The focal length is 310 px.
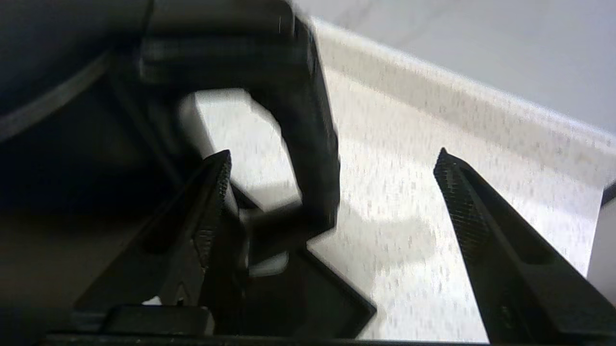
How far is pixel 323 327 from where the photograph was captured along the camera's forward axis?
0.205m

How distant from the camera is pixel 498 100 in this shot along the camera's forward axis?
29.6cm

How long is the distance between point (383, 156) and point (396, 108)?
2.98 inches

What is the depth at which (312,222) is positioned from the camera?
0.554 feet

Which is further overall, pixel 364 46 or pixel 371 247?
pixel 364 46

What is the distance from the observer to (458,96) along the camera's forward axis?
316 mm

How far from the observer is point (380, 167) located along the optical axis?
0.957 feet

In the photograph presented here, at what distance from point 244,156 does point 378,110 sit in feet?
0.503

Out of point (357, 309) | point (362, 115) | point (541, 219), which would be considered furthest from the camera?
point (362, 115)

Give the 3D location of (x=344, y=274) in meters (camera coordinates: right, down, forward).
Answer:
(0.024, 0.072, 0.225)

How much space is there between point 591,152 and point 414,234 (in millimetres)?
181

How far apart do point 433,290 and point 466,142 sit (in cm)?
16.6

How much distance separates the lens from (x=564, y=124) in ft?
0.898

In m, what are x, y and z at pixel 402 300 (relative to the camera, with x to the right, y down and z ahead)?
(0.064, 0.087, 0.216)

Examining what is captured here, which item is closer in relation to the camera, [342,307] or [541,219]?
[342,307]

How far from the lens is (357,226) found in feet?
0.825

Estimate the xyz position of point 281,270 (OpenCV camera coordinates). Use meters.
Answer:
(-0.021, 0.068, 0.223)

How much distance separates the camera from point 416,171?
0.951 ft

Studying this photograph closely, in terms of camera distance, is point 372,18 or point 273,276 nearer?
point 273,276

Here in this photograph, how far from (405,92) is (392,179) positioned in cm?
11.6

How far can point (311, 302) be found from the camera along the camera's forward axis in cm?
21.3

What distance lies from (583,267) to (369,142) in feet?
0.642

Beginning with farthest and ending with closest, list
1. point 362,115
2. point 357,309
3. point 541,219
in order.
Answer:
point 362,115
point 541,219
point 357,309
